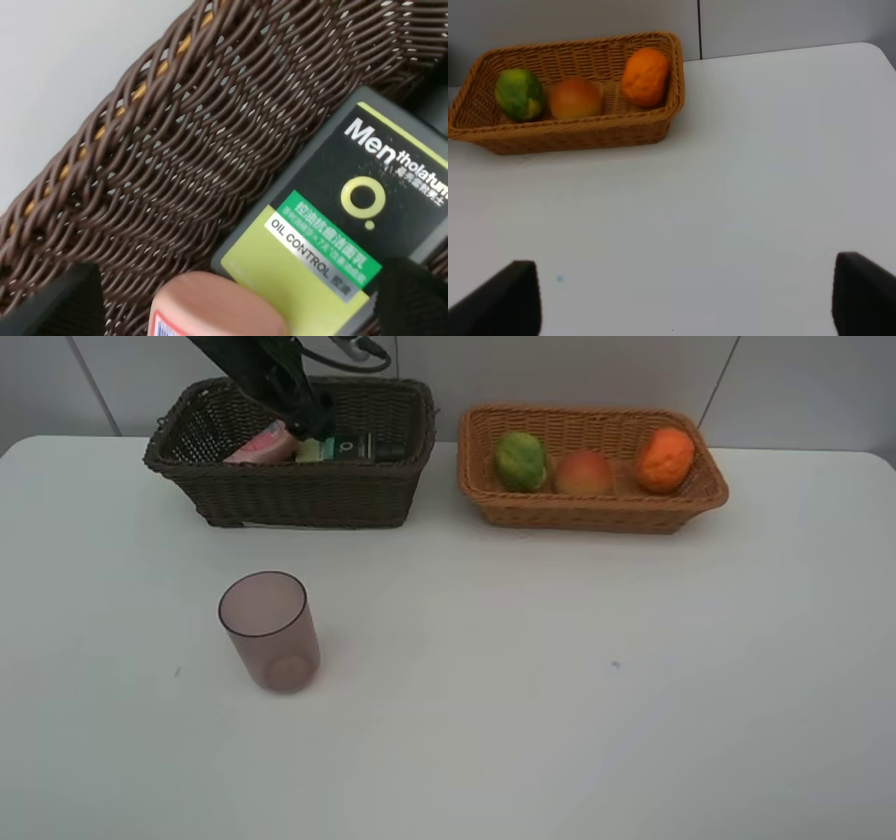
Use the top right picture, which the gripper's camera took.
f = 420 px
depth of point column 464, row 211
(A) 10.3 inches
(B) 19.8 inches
(B)
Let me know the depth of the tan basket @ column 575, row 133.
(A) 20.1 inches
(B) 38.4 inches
(A)
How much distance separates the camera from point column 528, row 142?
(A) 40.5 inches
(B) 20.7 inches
(B)
